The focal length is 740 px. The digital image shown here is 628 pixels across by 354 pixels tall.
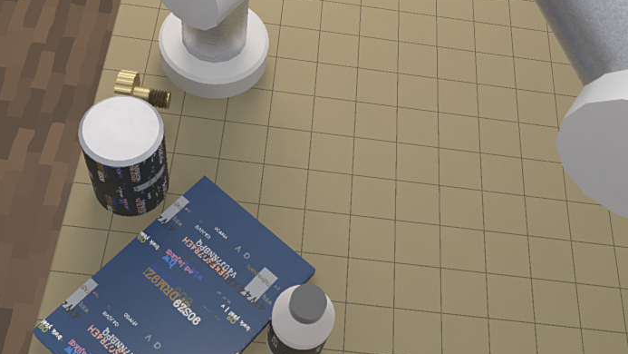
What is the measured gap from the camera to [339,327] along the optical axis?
0.709 m

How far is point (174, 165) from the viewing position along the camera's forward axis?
2.521 feet

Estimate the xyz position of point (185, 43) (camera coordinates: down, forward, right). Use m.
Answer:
(-0.143, 0.791, -0.138)

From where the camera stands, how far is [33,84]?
164.5 cm

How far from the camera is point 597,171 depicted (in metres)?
0.412

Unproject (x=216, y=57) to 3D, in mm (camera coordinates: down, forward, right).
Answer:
(-127, 785, -104)

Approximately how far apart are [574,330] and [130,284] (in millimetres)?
434

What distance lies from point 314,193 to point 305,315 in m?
0.204

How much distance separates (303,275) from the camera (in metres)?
0.714

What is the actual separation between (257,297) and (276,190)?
12.3 cm

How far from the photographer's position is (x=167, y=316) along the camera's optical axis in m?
0.679

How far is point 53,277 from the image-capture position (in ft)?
2.288

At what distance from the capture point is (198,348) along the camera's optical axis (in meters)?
0.669

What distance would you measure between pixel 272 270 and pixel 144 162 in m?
0.161

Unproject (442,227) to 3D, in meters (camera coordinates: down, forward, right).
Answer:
(0.052, 0.773, 0.134)

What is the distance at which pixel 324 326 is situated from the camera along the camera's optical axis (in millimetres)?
615
